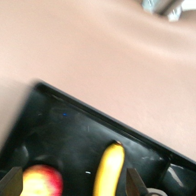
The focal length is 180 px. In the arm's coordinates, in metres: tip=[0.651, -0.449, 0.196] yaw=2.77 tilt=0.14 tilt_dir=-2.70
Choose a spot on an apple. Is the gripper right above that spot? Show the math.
Apple: pixel (42, 187)
Where the gripper would land: (71, 142)
Gap right in the picture ≈ -0.051 m
Gap up in the picture ≈ -0.063 m
Picture right, in the arm's axes = (cos(yaw), sin(yaw)) = (cos(2.77), sin(2.77)) = (-0.932, 0.363)
Picture up, in the arm's axes = (-sin(yaw), cos(yaw)) = (-0.363, -0.932)
Move = gap right · picture right + gap up · picture up = -0.051 · (-0.932, 0.363) + (-0.063) · (-0.363, -0.932) = (0.070, 0.040) m
Goal = tip + move = (0.651, -0.449) + (0.070, 0.040) = (0.721, -0.409) m
Length of the move = √(0.070² + 0.040²) = 0.081 m
Lined up (within 0.02 m)? 0.081 ≥ 0.02, so no
